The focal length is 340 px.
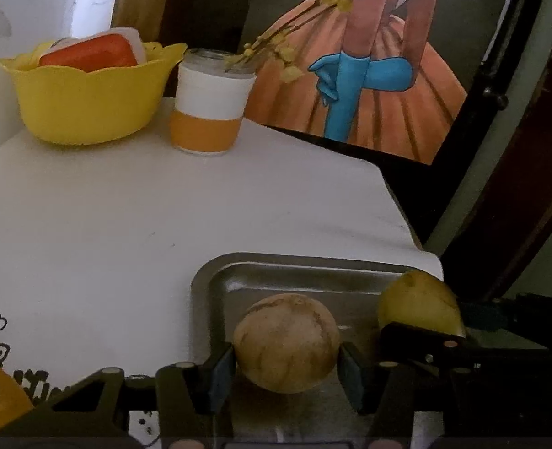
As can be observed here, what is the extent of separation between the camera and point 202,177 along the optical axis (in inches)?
12.89

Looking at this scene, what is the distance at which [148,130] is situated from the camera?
0.39 m

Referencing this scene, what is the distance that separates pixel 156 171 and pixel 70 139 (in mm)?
103

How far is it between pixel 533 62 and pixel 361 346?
978mm

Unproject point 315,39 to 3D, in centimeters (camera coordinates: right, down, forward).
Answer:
(8.1, -39.9, 64.7)

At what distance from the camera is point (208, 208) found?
0.29 meters

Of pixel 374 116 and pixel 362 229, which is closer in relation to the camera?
pixel 362 229

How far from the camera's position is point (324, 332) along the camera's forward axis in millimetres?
140

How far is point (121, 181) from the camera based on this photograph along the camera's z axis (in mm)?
288

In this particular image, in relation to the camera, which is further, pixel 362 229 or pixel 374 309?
pixel 362 229

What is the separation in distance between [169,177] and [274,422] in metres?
0.24

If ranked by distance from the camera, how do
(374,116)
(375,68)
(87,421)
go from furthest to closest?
(374,116) > (375,68) > (87,421)

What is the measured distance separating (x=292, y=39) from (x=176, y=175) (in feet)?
1.60

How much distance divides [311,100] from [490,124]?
560mm

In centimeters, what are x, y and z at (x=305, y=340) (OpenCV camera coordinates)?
(1.2, 4.8, 13.5)

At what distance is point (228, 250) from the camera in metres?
0.25

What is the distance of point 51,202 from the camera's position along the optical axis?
0.24 meters

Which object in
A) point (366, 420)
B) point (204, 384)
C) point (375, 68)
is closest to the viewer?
point (204, 384)

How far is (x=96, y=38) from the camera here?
10.64 inches

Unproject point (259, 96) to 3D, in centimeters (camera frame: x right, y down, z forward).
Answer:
(-3.8, -28.3, 71.3)

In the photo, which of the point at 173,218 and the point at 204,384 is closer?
the point at 204,384

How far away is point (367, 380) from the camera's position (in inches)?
3.90

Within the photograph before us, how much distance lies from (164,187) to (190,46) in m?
0.47
